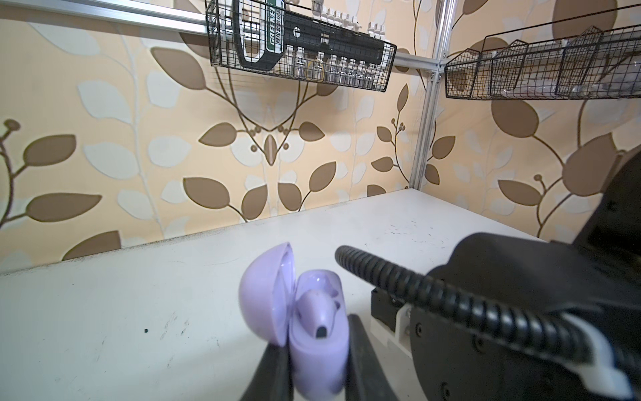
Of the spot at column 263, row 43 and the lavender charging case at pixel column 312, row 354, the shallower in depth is the lavender charging case at pixel column 312, row 354.
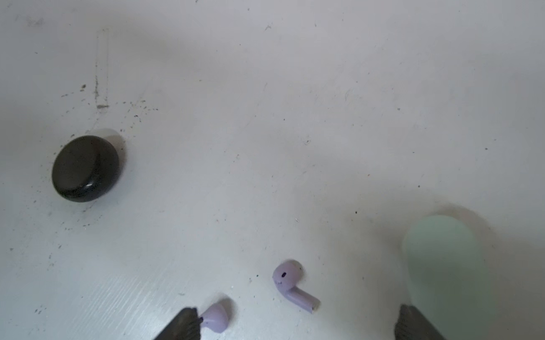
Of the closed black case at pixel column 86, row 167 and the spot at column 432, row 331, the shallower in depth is the spot at column 432, row 331.
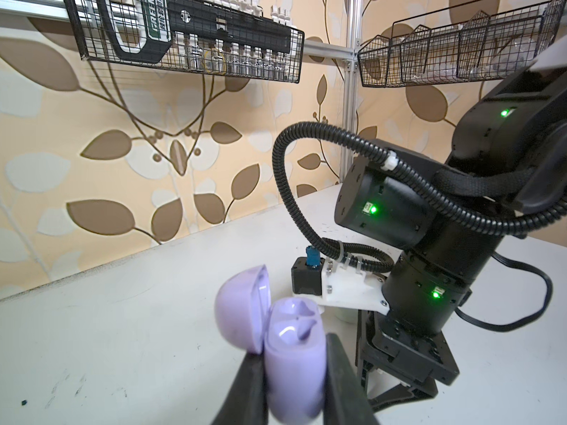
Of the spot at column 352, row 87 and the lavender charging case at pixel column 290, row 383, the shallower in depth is the lavender charging case at pixel column 290, row 383.
